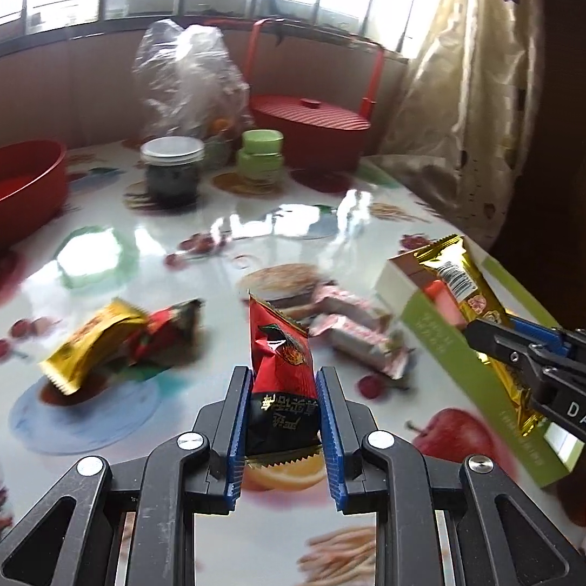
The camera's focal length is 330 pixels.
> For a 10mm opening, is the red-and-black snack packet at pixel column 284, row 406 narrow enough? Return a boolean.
false
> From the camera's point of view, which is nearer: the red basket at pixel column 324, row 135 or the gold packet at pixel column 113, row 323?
the gold packet
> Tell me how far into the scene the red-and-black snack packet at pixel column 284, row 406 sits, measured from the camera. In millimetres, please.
around 100mm
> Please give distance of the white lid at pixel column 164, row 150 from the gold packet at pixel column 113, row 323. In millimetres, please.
around 216mm
